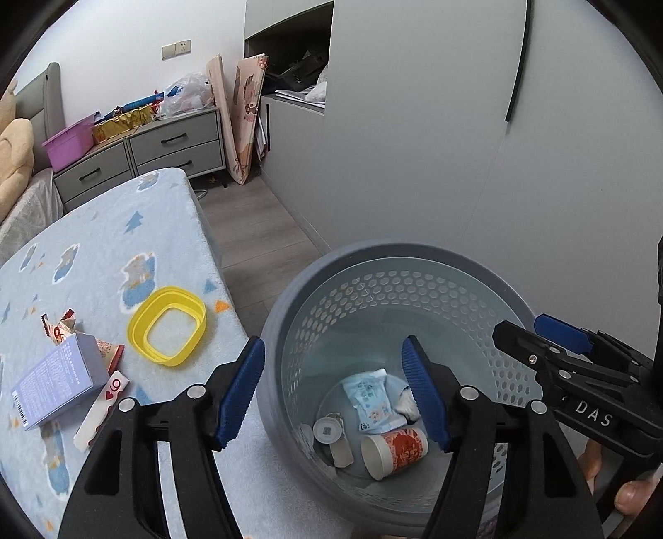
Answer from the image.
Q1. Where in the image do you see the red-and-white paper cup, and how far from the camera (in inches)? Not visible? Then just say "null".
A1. (395, 451), 10.9 inches

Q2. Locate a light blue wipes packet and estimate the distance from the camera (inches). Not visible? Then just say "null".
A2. (370, 400), 13.9 inches

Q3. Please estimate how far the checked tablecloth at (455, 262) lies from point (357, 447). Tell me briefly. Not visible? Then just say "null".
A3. null

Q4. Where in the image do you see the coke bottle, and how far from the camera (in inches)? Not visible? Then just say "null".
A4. null

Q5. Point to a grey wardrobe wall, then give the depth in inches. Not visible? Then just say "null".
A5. (456, 146), 12.9 inches

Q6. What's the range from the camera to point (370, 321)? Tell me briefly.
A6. Close to 12.7 inches.

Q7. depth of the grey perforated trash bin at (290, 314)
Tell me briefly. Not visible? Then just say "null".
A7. Looks like 7.5 inches.

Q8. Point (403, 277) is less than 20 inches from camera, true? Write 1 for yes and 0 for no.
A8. 1

